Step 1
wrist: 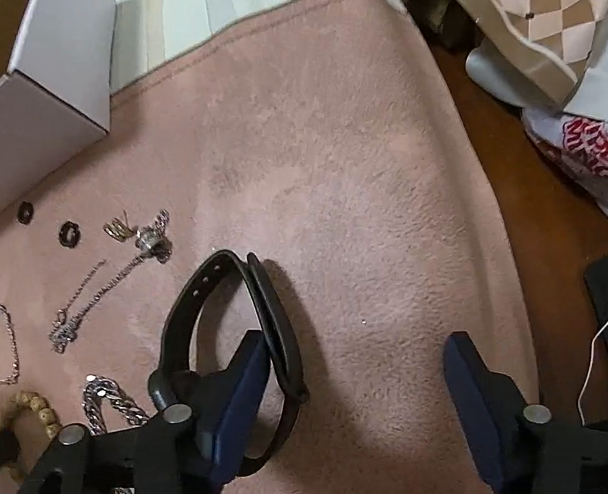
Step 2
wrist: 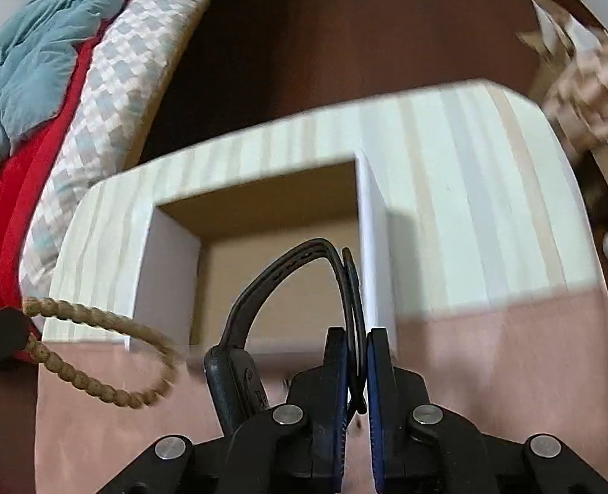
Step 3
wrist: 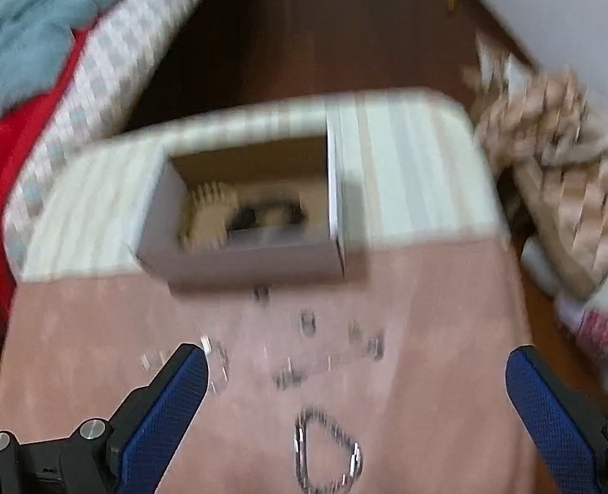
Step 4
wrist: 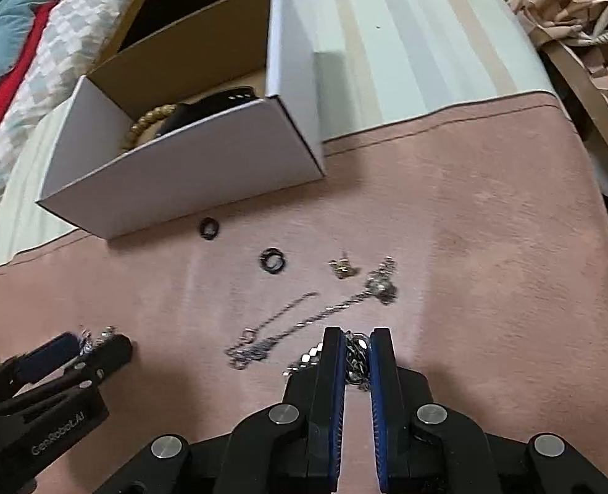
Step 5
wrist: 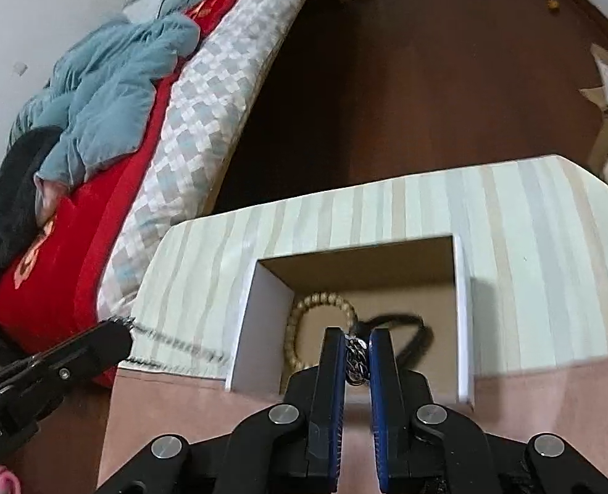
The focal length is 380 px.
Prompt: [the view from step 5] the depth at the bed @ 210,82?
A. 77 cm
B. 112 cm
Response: A

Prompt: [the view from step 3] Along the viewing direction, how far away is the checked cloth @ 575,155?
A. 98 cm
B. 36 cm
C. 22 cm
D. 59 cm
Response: D

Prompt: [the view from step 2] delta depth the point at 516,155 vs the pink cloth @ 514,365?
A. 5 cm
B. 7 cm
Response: A

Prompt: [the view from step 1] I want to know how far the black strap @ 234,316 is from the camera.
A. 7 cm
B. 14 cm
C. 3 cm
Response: B

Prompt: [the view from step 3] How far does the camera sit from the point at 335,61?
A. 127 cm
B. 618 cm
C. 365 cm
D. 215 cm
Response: A

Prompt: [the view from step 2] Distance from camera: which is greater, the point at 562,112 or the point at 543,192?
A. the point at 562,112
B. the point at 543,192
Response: A

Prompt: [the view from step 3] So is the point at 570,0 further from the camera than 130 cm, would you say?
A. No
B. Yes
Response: A

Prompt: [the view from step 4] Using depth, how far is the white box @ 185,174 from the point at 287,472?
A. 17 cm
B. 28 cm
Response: A

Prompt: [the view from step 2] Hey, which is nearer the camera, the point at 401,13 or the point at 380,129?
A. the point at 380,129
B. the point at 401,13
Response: A

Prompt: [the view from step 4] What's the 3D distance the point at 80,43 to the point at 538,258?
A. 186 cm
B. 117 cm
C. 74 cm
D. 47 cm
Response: C

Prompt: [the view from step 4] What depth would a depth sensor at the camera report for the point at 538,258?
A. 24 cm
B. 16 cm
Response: B

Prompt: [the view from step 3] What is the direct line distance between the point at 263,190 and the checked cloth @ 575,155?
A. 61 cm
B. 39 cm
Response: A

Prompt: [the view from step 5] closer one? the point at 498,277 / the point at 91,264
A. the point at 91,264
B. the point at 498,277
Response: B

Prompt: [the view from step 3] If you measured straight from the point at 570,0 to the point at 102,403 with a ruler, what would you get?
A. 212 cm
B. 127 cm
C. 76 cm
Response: B

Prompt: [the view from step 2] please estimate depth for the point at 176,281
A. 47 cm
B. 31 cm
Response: B

